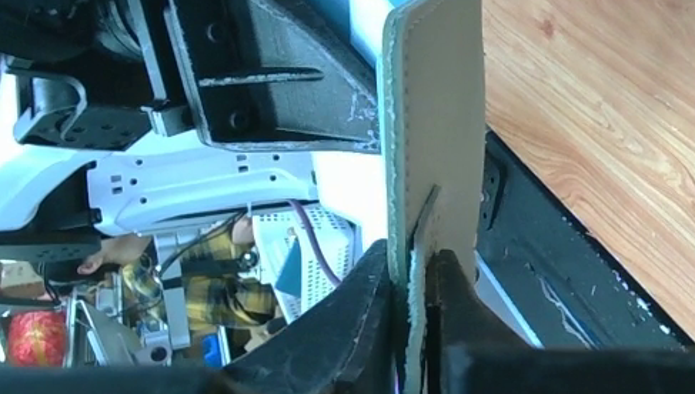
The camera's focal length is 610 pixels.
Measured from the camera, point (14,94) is 36.0 centimeters away.
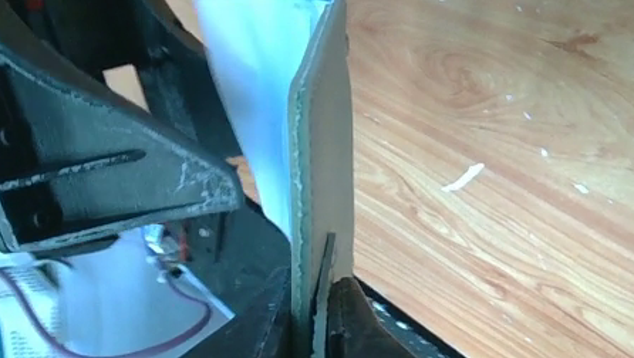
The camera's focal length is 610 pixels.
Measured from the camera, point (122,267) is 75.2 centimeters away.
